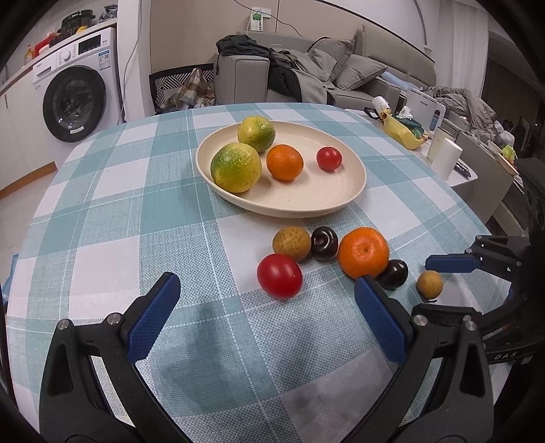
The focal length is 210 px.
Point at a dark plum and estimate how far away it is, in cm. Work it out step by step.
Location: (324, 239)
Opposite edges: (324, 226), (324, 262)
Span in the image = 262 - 226 = 36 px
Actual span ≈ 2.8 cm
Distance from the camera = focal length × actual span / span in the image = 210 × 2.8 / 36 = 16.3 cm
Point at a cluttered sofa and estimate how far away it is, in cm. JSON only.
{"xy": [306, 78], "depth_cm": 101.2}
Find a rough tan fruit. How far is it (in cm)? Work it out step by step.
Location: (291, 244)
Opposite edges: (275, 234), (310, 249)
Span in the image = √((310 - 275)² + (249 - 234)²) = 38 px
Actual span ≈ 2.8 cm
Distance from the camera = focal length × actual span / span in the image = 210 × 2.8 / 38 = 15.5 cm
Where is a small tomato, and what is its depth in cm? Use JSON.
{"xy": [328, 158], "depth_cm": 23.8}
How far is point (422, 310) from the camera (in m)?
0.11
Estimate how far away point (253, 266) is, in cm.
15.7
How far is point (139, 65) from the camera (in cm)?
78.5
